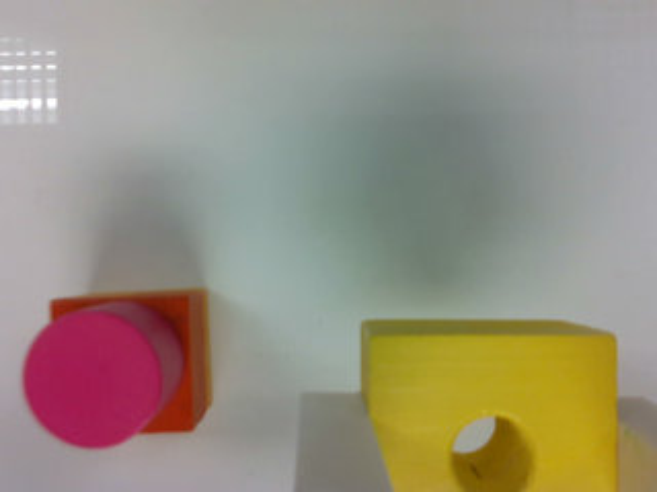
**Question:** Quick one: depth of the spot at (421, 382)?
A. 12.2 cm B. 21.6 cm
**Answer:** A

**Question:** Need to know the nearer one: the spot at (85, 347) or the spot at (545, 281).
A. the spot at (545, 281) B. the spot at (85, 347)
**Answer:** B

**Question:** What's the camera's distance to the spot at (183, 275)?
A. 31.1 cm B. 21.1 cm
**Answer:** B

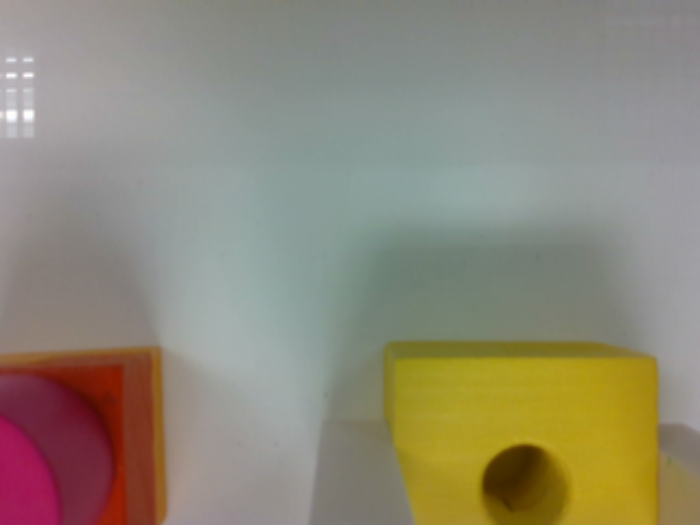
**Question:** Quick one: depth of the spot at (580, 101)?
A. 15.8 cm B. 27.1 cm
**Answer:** A

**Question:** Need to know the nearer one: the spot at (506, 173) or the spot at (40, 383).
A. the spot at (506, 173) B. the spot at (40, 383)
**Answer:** B

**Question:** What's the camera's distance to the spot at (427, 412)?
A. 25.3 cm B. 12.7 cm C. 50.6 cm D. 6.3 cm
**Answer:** B

